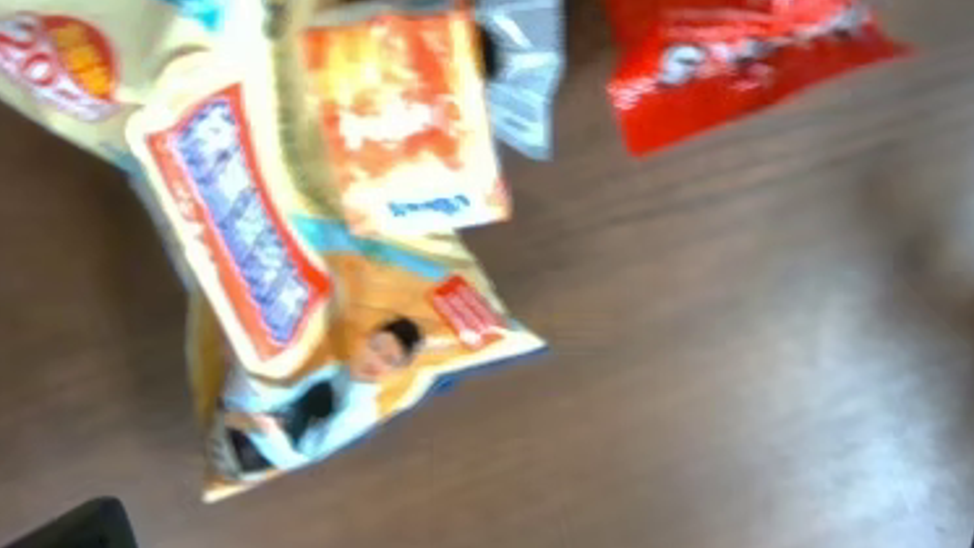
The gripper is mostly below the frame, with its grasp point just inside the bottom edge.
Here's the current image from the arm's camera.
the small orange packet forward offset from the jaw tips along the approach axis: 18.3 cm
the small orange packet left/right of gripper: left
